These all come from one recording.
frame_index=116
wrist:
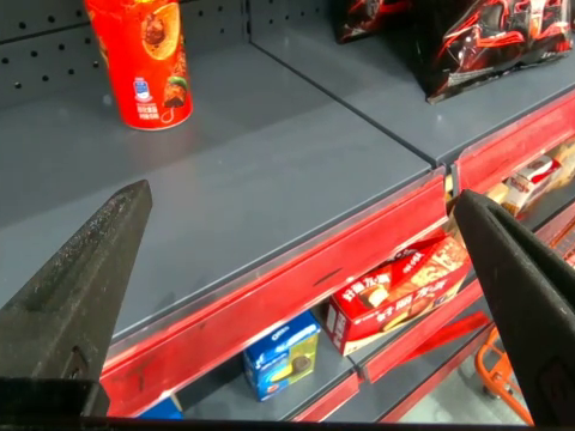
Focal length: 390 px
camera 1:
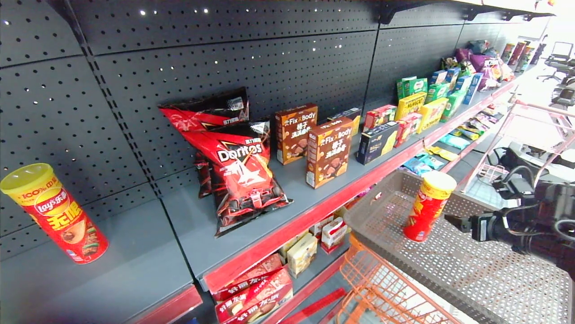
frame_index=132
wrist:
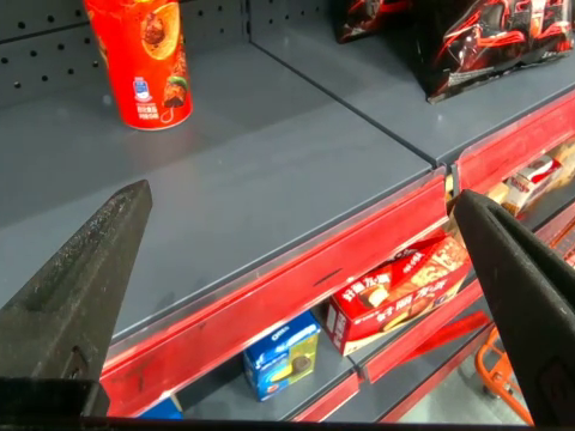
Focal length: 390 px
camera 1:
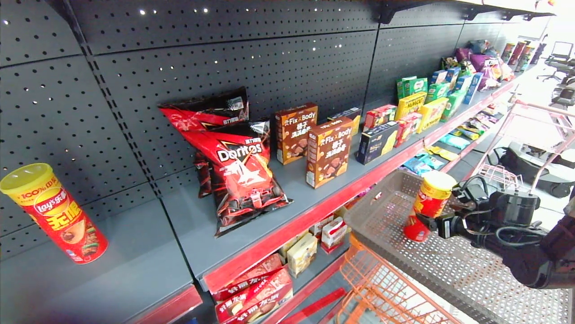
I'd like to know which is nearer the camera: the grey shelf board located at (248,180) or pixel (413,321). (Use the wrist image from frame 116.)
the grey shelf board located at (248,180)
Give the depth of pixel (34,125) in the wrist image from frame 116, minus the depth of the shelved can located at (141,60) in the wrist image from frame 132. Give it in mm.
47 mm
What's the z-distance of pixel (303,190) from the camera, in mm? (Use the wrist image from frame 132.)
290 mm
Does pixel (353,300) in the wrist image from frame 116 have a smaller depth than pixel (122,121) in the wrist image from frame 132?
no
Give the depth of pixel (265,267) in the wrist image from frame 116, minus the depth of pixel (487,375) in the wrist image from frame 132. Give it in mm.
-760 mm
